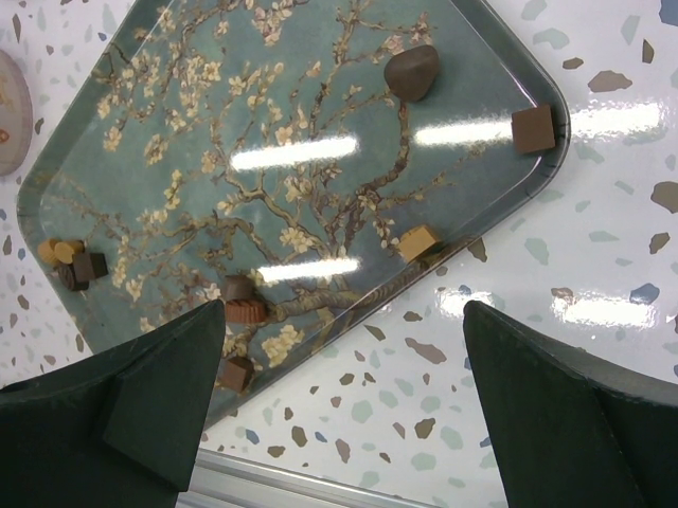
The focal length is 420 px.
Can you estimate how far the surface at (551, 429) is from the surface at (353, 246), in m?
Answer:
0.224 m.
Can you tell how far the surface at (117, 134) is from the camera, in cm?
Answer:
37.3 cm.
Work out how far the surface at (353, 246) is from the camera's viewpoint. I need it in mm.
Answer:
300 mm.
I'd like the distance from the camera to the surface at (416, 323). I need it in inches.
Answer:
11.7 in.
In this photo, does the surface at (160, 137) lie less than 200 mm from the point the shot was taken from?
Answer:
Nope.
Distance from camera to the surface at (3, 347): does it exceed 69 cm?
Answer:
Nope.
